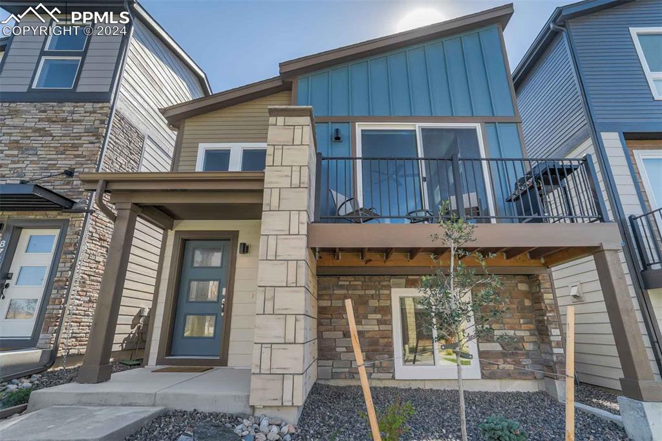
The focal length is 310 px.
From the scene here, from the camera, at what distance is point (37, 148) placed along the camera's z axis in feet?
17.3

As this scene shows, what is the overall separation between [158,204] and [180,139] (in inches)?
82.5

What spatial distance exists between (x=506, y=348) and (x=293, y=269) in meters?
3.20

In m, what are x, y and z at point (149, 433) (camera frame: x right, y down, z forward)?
(-1.44, 1.68, 2.42)

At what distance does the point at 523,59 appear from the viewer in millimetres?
7227

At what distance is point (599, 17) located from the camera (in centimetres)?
586

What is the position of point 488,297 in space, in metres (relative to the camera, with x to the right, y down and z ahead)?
(1.23, 0.60, 2.39)

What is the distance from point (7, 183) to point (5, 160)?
48 centimetres

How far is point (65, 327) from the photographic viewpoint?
14.5ft

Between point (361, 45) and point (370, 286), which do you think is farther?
point (361, 45)

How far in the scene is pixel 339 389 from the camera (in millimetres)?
3857

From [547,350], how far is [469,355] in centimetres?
251

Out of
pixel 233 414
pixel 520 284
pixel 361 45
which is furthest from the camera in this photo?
pixel 361 45

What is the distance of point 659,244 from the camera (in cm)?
456

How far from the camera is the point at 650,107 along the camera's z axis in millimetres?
5270

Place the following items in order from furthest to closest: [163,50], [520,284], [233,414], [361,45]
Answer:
[163,50] → [361,45] → [520,284] → [233,414]

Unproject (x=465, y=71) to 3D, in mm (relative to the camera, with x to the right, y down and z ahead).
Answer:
(2282, -2523, 5184)

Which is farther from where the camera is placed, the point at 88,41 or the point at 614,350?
the point at 88,41

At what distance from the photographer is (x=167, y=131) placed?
7.45 metres

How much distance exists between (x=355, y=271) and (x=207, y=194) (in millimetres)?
2157

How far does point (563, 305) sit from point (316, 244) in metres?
5.35

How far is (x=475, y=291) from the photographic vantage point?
4250mm
